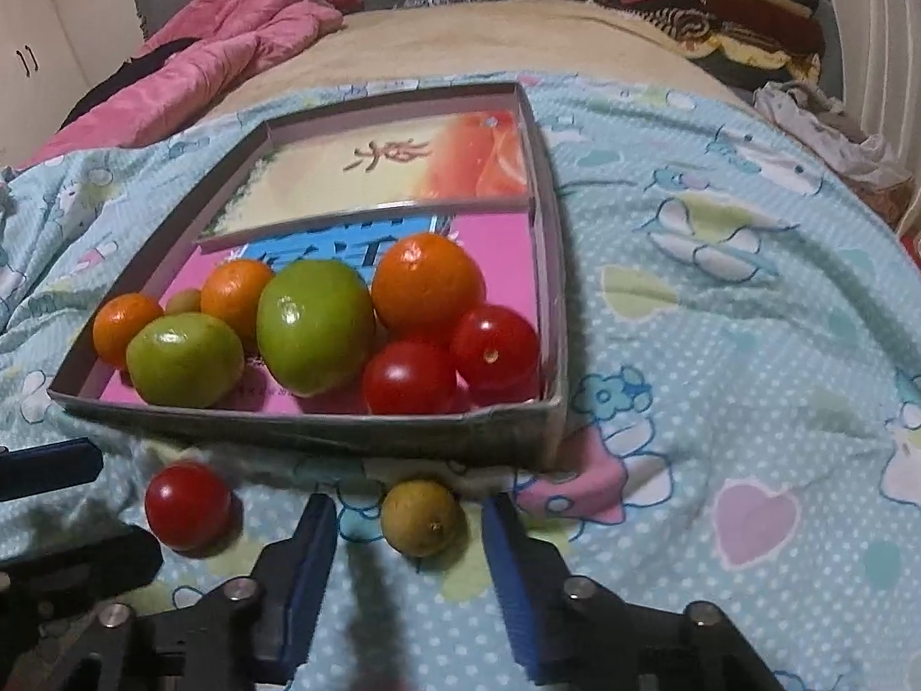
**Question:** Find any bed cover and give the pixel.
**Answer:** column 736, row 407

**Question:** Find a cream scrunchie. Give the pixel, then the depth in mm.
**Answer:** Not in the image.

**Question:** Tell me how wide the yellow-brown fruit at column 422, row 517 is.
**Answer:** 25 mm.

